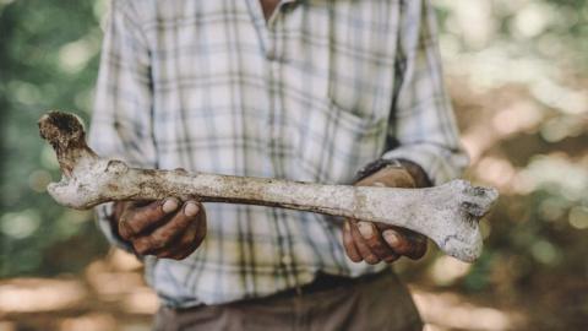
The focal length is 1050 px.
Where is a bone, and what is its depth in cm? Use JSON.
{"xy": [333, 200], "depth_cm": 114.2}
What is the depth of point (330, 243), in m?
1.404
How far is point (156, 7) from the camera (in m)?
1.375
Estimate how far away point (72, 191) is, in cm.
114.8
